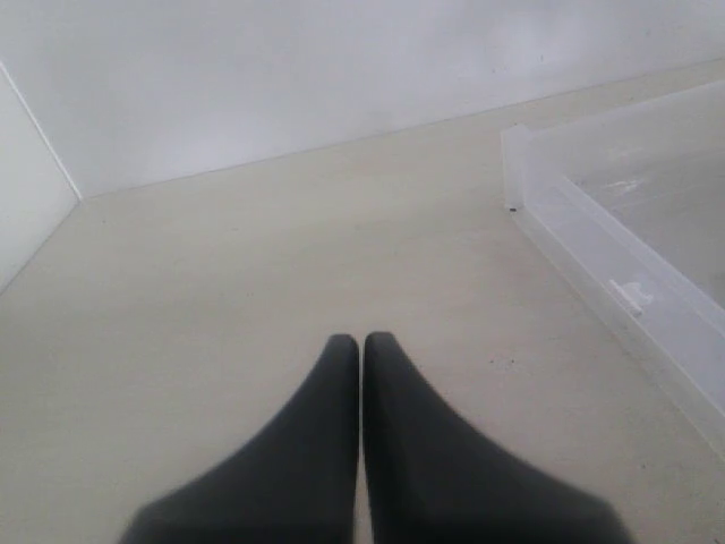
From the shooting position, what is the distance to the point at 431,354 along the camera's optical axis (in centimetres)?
33.2

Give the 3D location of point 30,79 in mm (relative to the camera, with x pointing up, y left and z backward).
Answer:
(166, 328, -559)

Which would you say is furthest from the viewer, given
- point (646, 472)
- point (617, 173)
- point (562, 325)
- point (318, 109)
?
point (318, 109)

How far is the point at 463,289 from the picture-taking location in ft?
1.22

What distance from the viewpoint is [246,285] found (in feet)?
1.42

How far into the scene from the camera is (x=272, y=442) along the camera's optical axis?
0.242ft

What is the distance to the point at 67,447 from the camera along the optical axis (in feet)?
1.11

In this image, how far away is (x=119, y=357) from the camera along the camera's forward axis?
1.295 feet

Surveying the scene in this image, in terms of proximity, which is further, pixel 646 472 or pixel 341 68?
pixel 341 68

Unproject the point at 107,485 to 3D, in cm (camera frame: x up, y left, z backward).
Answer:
(-13.0, 13.8, -30.7)

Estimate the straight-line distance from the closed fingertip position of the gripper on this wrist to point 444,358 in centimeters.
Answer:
21.6

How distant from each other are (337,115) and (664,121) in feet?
1.01

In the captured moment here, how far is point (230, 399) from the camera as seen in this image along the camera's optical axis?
0.34 meters

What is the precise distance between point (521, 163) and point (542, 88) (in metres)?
0.20

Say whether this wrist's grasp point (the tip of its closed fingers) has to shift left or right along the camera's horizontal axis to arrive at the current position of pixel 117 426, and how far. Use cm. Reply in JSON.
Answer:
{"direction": "left", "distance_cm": 14.9}

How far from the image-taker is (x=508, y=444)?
274mm

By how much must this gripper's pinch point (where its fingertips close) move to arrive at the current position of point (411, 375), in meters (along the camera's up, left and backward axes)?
(0.010, -0.007, 0.024)

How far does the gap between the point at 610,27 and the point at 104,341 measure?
53.2 cm

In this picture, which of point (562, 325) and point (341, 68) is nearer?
point (562, 325)

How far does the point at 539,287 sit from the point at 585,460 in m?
0.12

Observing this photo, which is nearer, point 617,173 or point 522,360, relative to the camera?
point 522,360

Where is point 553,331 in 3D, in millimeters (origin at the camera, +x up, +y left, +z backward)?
(-49, -112, -326)

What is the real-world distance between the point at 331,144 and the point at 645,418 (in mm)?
428

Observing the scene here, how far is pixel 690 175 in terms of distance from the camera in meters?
0.41

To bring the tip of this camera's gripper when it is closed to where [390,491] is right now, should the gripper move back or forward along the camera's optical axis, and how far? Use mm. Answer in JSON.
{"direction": "back", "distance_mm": 54}

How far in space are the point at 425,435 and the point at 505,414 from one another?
0.756 feet

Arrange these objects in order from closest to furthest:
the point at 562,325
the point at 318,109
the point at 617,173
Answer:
the point at 562,325, the point at 617,173, the point at 318,109
